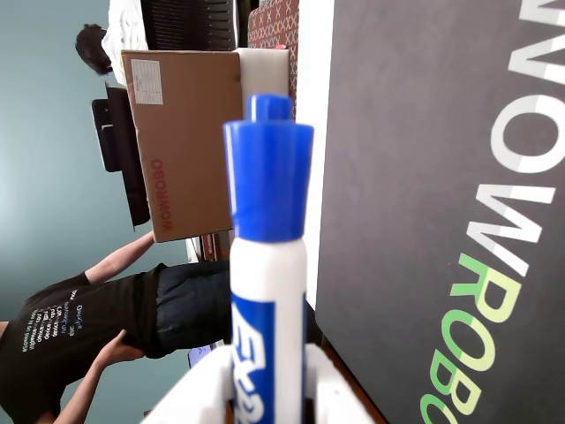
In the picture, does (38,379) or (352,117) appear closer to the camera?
(352,117)

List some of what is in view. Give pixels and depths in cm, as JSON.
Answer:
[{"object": "cardboard box", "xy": [182, 142], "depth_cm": 58.8}, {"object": "person", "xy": [98, 319], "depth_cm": 79.1}, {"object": "blue marker", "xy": [267, 256], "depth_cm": 7.2}]

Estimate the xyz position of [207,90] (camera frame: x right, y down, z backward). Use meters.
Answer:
(-0.137, -0.233, -0.570)

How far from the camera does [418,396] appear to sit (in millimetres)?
257

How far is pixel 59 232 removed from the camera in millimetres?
2145

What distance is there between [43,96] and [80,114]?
21.6cm

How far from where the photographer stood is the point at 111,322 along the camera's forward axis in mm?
804

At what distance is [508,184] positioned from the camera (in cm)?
16.7

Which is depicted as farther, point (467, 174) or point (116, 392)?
point (116, 392)

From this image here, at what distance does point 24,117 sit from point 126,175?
1891 mm

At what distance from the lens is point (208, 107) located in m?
0.585

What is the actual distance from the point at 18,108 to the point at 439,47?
7.971 feet

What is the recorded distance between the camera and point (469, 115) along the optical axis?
0.182 m

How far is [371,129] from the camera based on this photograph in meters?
0.261

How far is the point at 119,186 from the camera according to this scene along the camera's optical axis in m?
2.192

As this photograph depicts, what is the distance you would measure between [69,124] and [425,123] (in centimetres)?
234.2

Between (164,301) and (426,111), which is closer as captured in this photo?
(426,111)

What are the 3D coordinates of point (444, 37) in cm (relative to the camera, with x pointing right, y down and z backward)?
(10.1, -11.0, -18.8)
